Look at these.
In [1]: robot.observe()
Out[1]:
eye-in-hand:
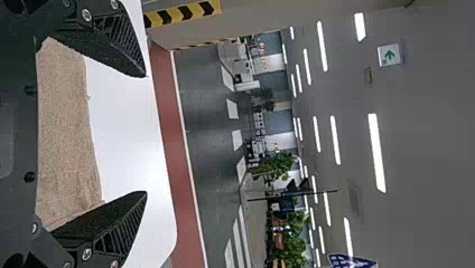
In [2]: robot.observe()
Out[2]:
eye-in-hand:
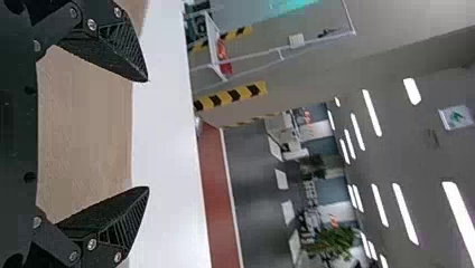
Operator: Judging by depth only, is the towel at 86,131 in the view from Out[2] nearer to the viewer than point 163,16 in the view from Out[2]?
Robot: Yes.
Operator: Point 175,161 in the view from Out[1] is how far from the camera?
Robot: Roughly 2.78 m.
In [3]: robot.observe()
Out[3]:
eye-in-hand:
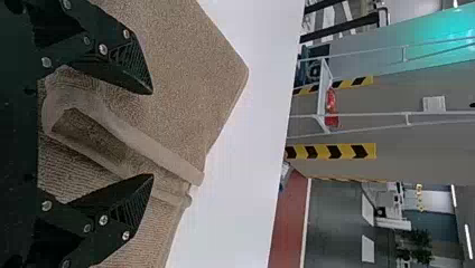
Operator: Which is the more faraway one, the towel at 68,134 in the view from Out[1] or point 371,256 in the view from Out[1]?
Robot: Point 371,256 in the view from Out[1].
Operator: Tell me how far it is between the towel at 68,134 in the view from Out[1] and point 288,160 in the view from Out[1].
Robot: Roughly 9.00 m.
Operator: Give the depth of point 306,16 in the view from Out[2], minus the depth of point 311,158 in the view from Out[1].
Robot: -6.37 m.
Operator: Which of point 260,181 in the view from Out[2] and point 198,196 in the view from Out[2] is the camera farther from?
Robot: Point 260,181 in the view from Out[2].
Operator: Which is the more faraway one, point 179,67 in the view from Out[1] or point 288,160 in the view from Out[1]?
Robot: Point 288,160 in the view from Out[1].
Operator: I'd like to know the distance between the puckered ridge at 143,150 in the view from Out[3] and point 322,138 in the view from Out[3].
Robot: Roughly 1.97 m.
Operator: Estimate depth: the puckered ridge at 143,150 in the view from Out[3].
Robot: Roughly 0.20 m.
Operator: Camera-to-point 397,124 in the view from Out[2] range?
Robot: Roughly 4.52 m.
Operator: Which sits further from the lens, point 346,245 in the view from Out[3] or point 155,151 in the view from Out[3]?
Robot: Point 346,245 in the view from Out[3].
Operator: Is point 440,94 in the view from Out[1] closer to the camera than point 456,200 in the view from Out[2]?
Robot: Yes.
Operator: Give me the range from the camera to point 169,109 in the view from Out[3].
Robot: Roughly 0.23 m.
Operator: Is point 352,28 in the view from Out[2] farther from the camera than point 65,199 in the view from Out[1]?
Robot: Yes.
